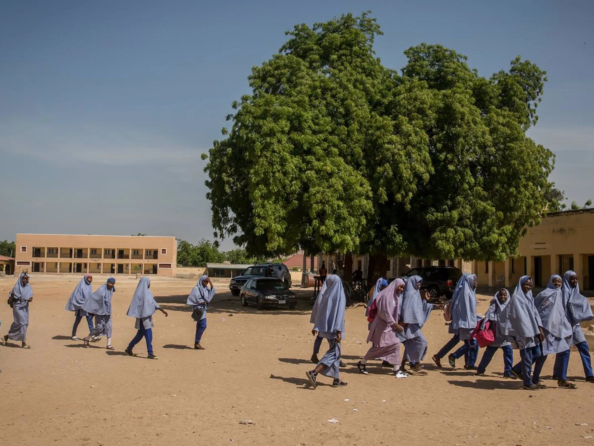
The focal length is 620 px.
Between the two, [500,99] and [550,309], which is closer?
[550,309]

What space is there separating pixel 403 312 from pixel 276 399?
3014mm

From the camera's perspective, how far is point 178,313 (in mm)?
23456

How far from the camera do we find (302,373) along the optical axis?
11036mm

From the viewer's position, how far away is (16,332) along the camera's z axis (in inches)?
527

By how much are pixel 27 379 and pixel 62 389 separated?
3.51 ft

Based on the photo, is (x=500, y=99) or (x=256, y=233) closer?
(x=256, y=233)

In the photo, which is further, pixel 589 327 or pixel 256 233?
pixel 256 233

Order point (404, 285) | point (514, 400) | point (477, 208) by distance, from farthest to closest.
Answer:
point (477, 208)
point (404, 285)
point (514, 400)

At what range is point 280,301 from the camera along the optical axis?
24.8 metres

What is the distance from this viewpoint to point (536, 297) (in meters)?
10.2

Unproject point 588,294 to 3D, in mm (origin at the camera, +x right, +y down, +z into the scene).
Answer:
(14972, 3675, 31207)

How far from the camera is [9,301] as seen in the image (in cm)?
1339

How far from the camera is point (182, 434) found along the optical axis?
7.00 metres

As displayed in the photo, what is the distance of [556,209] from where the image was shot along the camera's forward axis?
50882 millimetres

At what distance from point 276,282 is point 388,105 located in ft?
28.4

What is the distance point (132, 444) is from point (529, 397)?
5.83 m

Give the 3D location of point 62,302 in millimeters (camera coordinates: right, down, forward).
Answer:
(-11026, 3737, 29561)

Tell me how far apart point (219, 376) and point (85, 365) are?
2635 mm

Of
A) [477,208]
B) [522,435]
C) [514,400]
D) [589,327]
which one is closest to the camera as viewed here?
[522,435]

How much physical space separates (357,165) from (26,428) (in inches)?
717

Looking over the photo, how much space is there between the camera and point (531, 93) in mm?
28316

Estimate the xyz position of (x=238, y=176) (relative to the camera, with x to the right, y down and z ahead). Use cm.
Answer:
(-235, -187, 2506)
